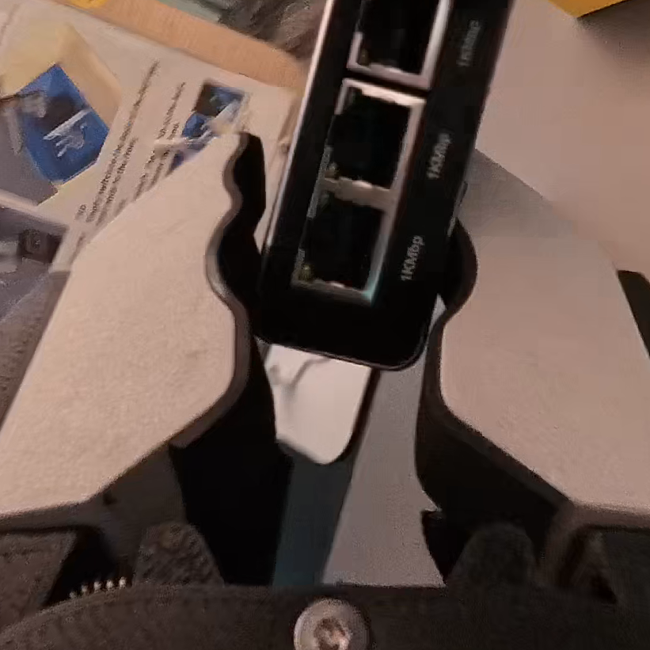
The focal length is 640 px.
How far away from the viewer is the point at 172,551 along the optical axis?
65 millimetres

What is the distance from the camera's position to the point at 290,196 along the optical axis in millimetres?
94

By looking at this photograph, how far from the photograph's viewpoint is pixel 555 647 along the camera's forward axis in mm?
55

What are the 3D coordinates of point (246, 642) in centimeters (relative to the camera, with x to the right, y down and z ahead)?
(-0.6, 2.3, 5.6)

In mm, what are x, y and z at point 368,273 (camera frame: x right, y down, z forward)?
(7, -9, 97)

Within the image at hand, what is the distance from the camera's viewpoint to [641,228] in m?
0.353

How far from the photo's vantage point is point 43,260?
0.433 m

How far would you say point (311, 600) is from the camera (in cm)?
5.8

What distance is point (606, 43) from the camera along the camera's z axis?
40.0 cm

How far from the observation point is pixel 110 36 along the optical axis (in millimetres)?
429

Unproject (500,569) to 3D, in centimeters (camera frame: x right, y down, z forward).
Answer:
(1.6, 2.1, 6.2)

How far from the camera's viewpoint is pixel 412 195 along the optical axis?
9.3cm
